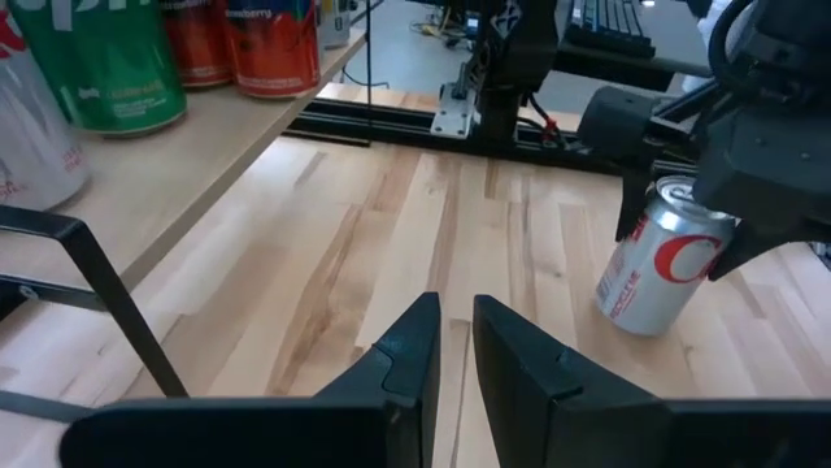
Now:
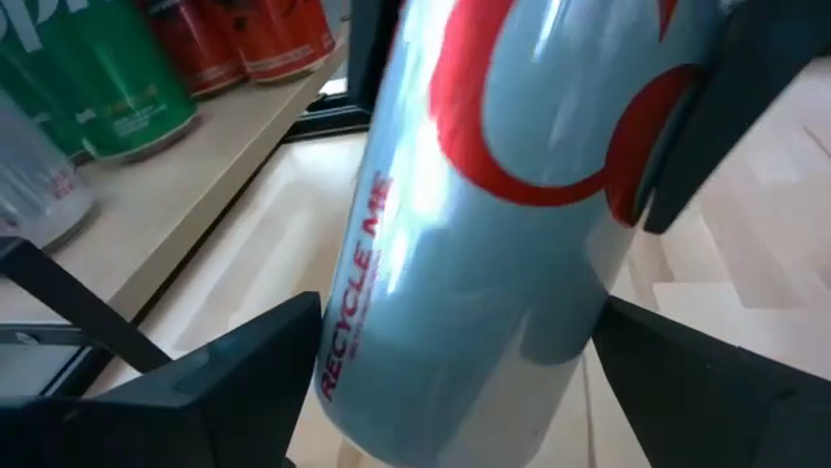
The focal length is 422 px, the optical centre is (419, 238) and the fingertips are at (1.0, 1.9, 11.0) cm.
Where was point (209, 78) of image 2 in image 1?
[199, 75]
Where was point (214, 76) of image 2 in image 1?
[204, 74]
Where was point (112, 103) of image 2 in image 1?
[118, 89]
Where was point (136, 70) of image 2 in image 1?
[147, 67]
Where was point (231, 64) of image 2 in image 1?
[223, 68]
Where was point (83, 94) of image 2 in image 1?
[93, 75]
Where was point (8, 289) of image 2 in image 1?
[9, 247]
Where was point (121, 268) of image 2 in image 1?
[125, 249]
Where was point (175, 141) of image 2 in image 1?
[162, 129]
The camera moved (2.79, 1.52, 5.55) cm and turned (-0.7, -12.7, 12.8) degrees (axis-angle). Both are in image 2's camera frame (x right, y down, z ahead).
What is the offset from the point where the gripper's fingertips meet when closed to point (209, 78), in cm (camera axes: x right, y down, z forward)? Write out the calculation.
Same point in image 1: (199, 75)
Lens distortion: small
Without the rotation = (199, 75) rotated by (0.7, 12.7, -12.8) degrees = (279, 123)
Parallax in x = 279 - 209 = 70 px
Pixels from centre = 279 - 419 = -140 px
Depth = (focal length × move right - pixels from centre × move ahead) / parallax = (422 × 2.79 - (-140) × 5.55) / 70 = (1177.38 - (-777)) / 70 = 1954.38 / 70 = 27.9 cm
Right of the camera ≈ -14.0 cm
Down from the camera ≈ -10.7 cm
Offset = (right, down, depth) - fingertips = (-14.0, -10.7, 27.9) - (1.0, 1.9, 11.0) = (-15.0, -12.6, 16.9) cm
Between the fingers? no
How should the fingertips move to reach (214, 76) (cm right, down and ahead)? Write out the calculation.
Same point in image 1: (204, 74)
Lens distortion: small
Without the rotation = (204, 74) rotated by (0.7, 12.7, -12.8) degrees = (282, 120)
Parallax in x = 282 - 214 = 68 px
Pixels from centre = 282 - 419 = -137 px
Depth = (focal length × move right - pixels from centre × move ahead) / parallax = (422 × 2.79 - (-137) × 5.55) / 68 = (1177.38 - (-760.35)) / 68 = 1937.73 / 68 = 28.5 cm
Right of the camera ≈ -14.0 cm
Down from the camera ≈ -11.0 cm
Offset = (right, down, depth) - fingertips = (-14.0, -11.0, 28.5) - (1.0, 1.9, 11.0) = (-15.0, -12.9, 17.5) cm
Between the fingers? no
